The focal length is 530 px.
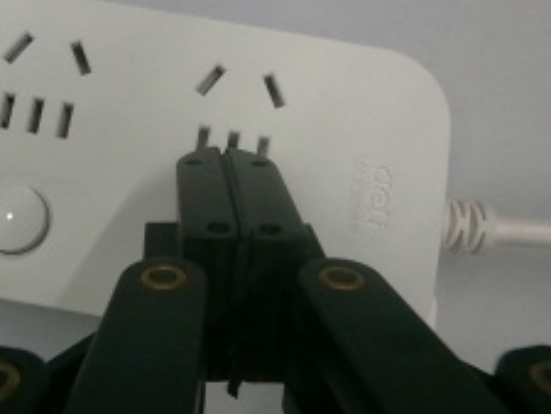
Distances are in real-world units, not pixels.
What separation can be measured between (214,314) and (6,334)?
7.5 cm

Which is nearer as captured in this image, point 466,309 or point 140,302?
point 140,302

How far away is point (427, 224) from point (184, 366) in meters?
0.07

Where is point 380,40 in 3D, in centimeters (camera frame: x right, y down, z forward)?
(2.9, -4.7, 15.9)

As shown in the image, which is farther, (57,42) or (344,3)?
(344,3)

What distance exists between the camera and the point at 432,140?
12.2 centimetres

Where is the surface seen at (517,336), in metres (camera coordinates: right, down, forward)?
(0.062, 0.034, 0.150)

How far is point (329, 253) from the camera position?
0.11m

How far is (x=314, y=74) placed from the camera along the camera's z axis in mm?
120

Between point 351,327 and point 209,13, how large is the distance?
111 mm

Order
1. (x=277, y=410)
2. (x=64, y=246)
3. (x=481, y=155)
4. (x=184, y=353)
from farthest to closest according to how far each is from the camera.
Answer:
(x=481, y=155) → (x=277, y=410) → (x=64, y=246) → (x=184, y=353)

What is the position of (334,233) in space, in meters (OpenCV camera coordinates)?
(0.012, 0.006, 0.115)

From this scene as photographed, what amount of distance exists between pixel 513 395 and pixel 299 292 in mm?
29

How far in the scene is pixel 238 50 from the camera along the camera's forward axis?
4.64 inches

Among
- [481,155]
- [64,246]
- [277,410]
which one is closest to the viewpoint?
[64,246]

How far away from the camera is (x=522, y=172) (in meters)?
0.16

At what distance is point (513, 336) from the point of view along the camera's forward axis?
0.15m

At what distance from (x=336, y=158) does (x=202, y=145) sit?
29mm

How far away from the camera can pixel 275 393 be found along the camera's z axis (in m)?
0.14

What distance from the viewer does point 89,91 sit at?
0.362 feet

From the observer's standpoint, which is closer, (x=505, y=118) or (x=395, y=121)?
(x=395, y=121)

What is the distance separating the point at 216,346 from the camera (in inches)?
3.36

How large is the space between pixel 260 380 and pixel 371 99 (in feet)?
0.22
